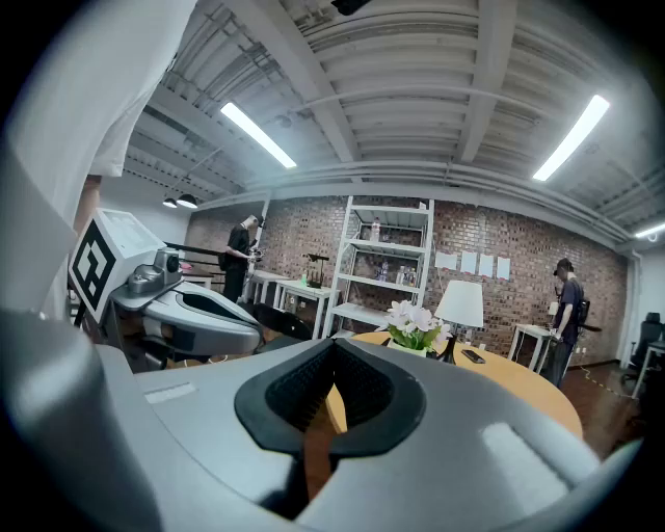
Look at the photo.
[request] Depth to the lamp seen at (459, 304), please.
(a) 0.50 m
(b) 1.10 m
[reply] a
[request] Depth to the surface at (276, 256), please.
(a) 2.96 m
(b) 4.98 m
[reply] a
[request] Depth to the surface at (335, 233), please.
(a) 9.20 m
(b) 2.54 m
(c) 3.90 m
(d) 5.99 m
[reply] b
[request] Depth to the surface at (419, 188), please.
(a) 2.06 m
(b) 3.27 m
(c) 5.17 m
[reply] a
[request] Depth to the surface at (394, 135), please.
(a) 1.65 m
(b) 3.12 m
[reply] a
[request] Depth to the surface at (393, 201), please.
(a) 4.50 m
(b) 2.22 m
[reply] b
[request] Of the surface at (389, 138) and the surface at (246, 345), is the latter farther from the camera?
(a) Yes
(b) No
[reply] b
